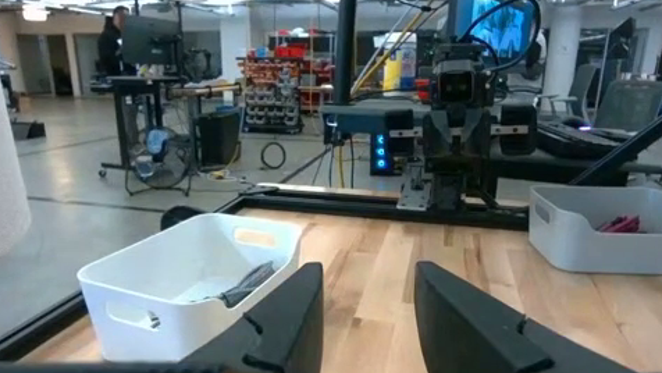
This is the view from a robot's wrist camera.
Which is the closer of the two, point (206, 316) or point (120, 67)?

Point (206, 316).

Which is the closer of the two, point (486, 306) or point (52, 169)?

Point (486, 306).

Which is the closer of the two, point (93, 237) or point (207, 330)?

Point (207, 330).

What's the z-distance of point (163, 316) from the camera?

Roughly 34.1 cm.

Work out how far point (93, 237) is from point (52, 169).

Roughly 163.1 cm.

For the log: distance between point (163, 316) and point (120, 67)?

Roughly 344.7 cm.

